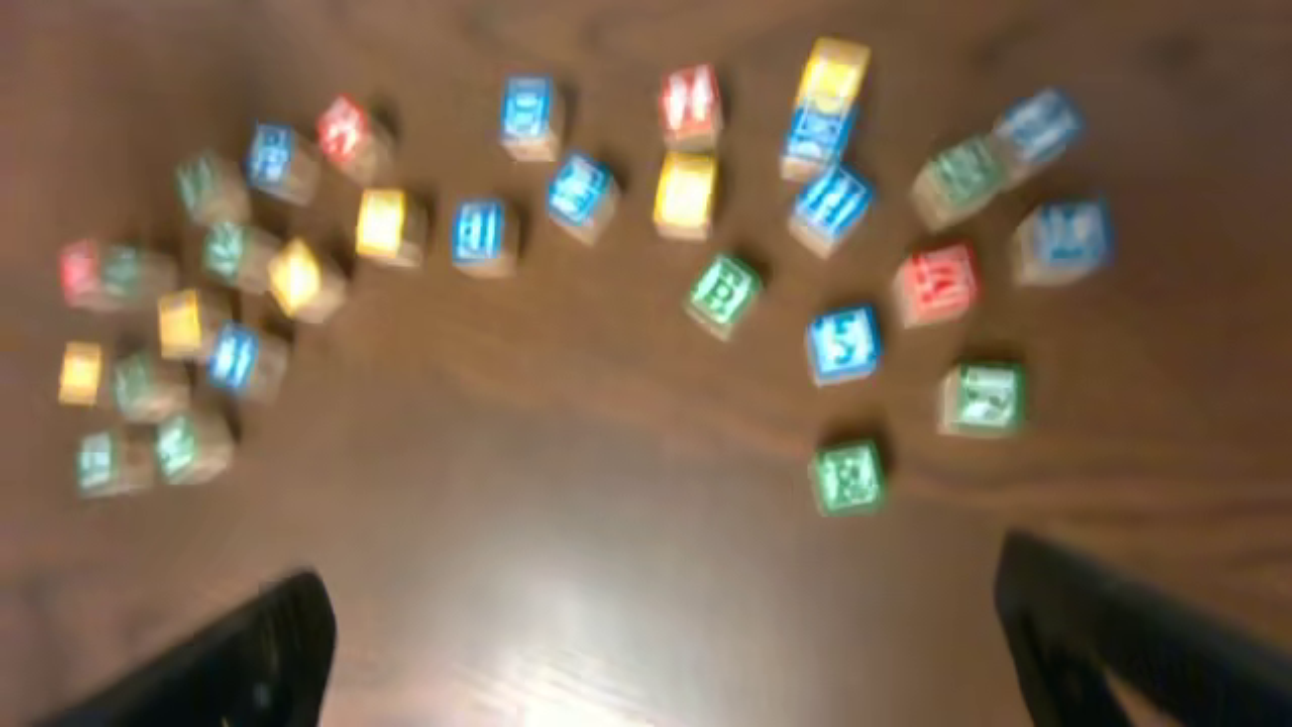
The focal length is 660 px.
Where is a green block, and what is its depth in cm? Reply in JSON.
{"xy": [844, 465], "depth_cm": 33.5}
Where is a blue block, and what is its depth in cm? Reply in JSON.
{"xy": [840, 332], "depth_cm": 34.2}
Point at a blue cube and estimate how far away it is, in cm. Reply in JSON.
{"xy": [832, 202], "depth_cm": 35.0}
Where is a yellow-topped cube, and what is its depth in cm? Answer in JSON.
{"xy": [689, 174], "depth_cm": 36.7}
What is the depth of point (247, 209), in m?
0.465
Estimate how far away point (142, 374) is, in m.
0.430
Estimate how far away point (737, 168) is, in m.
0.394
